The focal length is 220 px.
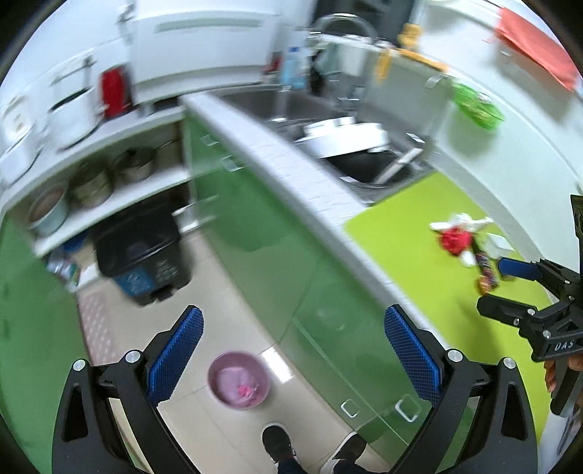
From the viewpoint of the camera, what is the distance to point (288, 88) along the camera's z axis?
814 mm

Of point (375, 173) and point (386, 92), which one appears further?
point (386, 92)

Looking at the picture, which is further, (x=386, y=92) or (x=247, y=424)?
(x=247, y=424)

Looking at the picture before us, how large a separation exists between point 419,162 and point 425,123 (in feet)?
0.548

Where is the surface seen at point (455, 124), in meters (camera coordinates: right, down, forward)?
(0.486, -0.369, 0.468)

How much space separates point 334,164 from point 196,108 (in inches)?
17.95

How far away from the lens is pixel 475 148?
452 mm

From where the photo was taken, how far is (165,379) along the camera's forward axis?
0.208 feet

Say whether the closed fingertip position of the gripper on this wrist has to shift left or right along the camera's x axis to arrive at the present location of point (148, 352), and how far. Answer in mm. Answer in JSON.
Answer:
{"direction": "left", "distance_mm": 56}

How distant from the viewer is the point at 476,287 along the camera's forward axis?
29.5 cm

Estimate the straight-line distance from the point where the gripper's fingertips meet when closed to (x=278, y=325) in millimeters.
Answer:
710

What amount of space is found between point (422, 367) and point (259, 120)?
600 millimetres

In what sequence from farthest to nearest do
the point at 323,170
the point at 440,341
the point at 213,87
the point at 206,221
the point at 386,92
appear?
the point at 206,221 > the point at 213,87 > the point at 386,92 > the point at 323,170 > the point at 440,341

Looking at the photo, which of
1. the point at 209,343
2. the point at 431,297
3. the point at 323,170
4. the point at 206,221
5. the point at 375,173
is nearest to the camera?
the point at 431,297

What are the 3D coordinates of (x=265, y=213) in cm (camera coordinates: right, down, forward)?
(-6.4, -7.2, 48.3)

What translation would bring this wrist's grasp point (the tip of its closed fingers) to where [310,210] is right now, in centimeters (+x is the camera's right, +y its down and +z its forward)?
(2.5, -8.8, 20.2)

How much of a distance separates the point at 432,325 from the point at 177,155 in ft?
4.208

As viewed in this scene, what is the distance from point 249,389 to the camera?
74.0 centimetres

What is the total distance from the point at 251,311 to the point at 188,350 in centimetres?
100.7

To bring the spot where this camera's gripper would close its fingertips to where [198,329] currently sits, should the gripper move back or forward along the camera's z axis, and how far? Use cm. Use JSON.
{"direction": "back", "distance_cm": 3.0}

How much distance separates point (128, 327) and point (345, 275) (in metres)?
1.095

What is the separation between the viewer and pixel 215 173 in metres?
0.633

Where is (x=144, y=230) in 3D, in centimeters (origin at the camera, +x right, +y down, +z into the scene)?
(-62.2, -6.8, 77.5)

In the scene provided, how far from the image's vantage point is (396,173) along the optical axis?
1.591 feet

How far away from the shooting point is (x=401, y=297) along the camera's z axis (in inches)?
10.25

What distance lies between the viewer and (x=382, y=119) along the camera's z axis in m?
0.659

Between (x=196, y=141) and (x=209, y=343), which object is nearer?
(x=196, y=141)
